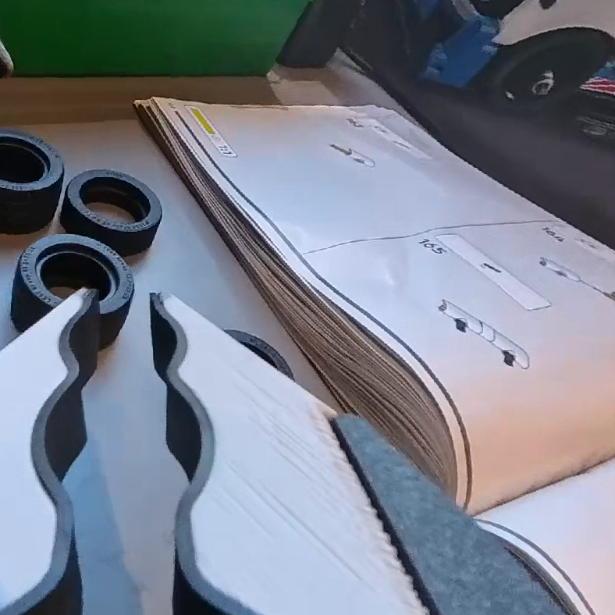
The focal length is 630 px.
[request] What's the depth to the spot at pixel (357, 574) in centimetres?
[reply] 7.5
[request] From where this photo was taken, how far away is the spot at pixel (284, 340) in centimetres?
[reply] 27.2
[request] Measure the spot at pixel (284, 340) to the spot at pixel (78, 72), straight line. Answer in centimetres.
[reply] 20.1
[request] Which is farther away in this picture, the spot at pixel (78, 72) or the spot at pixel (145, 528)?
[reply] spot at pixel (78, 72)
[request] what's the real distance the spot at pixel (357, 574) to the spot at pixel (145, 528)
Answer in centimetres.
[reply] 12.8
